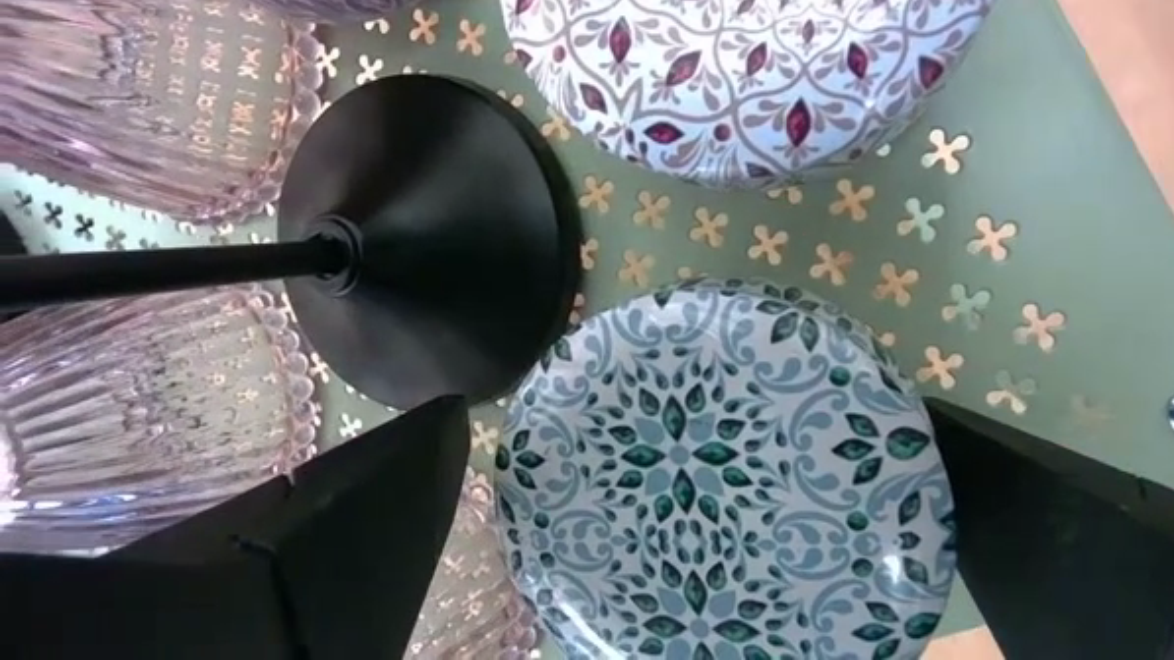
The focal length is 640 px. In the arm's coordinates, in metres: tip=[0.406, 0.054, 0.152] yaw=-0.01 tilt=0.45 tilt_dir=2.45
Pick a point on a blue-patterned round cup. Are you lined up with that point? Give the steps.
Blue-patterned round cup: pixel (716, 472)
Where the gripper would land: (693, 423)
Offset right in the image: about 0.010 m
Offset up in the image: about 0.000 m
Image right, in the arm's axes = (cos(yaw), sin(yaw)) = (cos(-0.01), sin(-0.01)) = (1.000, -0.010)
Image up, in the arm's axes = (-sin(yaw), cos(yaw)) = (0.010, 1.000)
Move = offset right * image right + offset up * image up = 0.010 * (1.000, -0.010) + 0.000 * (0.010, 1.000) = (0.010, 0.000) m
Target = tip + move = (0.406, 0.054) + (0.010, 0.000) = (0.416, 0.054) m
Length of the move = sqrt(0.010^2 + 0.000^2) = 0.010 m
Lined up (within 0.02 m)? 0.010 < 0.02, so yes
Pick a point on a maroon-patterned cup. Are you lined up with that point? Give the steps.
Maroon-patterned cup: pixel (738, 40)
Where the gripper would land: (693, 423)
Offset right in the image: about 0.013 m
Offset up in the image: about 0.052 m
Image right, in the arm's axes = (cos(yaw), sin(yaw)) = (cos(-0.01), sin(-0.01)) = (1.000, -0.010)
Image up, in the arm's axes = (-sin(yaw), cos(yaw)) = (0.010, 1.000)
Move = offset right * image right + offset up * image up = 0.013 * (1.000, -0.010) + 0.052 * (0.010, 1.000) = (0.014, 0.052) m
Target = tip + move = (0.406, 0.054) + (0.014, 0.052) = (0.420, 0.106) m
Length of the move = sqrt(0.014^2 + 0.052^2) = 0.054 m
Lined up (within 0.02 m)? 0.054 >= 0.02, so no
